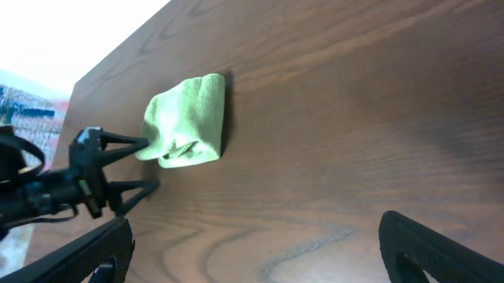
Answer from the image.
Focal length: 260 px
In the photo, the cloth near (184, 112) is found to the left of the gripper.
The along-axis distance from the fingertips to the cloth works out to 25.1 cm.
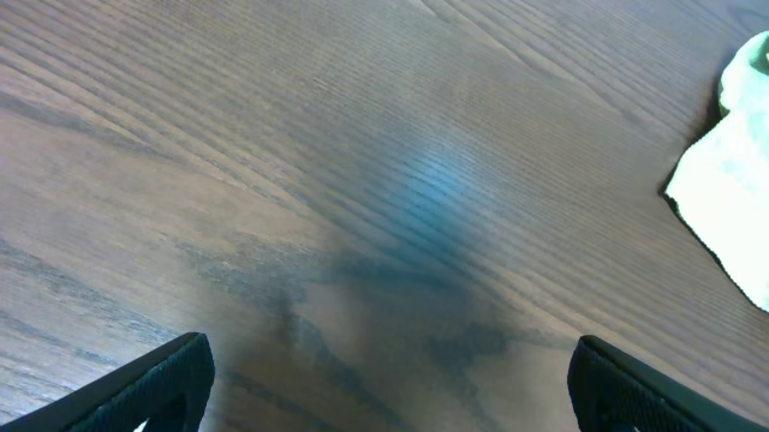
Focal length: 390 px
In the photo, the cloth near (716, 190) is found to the right of the gripper.
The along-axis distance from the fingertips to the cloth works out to 19.9 cm.
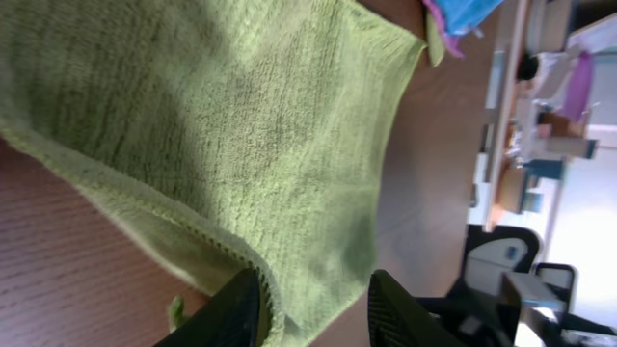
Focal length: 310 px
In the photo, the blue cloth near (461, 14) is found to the right of the gripper.
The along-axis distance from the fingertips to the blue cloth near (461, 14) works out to 35.6 cm.
